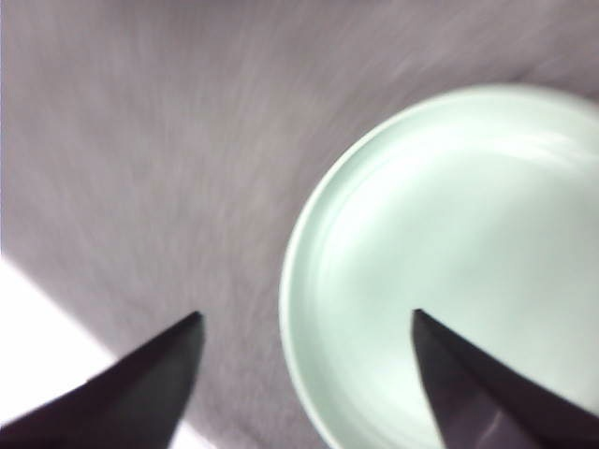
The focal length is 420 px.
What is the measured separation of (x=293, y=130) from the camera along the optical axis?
0.789 ft

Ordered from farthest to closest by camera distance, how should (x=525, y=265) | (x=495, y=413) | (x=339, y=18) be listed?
(x=339, y=18)
(x=525, y=265)
(x=495, y=413)

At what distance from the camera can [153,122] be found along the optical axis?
0.25m

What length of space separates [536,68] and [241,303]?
0.688 ft

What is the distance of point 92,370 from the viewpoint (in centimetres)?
24.0

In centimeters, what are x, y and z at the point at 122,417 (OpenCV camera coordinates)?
(-3.4, 3.6, 7.8)

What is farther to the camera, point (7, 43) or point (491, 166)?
point (7, 43)

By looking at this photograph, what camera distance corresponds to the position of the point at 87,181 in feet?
0.81

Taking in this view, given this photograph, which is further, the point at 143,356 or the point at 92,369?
the point at 92,369

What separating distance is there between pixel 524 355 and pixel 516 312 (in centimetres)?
2.2

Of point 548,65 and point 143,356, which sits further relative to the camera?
point 548,65

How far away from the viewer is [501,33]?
23.8cm

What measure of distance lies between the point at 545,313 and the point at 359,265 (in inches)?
3.86

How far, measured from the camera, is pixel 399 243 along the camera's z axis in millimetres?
228

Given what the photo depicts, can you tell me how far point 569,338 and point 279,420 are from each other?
158 mm

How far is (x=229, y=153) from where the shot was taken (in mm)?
242

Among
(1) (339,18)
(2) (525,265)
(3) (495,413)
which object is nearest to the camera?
(3) (495,413)

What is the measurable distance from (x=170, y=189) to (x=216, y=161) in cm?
3.1

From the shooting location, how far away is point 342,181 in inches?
8.70

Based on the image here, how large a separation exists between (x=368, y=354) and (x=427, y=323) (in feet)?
0.40

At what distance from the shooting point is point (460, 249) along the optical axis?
0.23 m

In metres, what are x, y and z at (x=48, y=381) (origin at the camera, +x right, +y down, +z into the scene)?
(-0.148, 0.090, 0.242)

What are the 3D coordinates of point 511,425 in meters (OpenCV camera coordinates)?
(0.036, 0.035, 0.075)
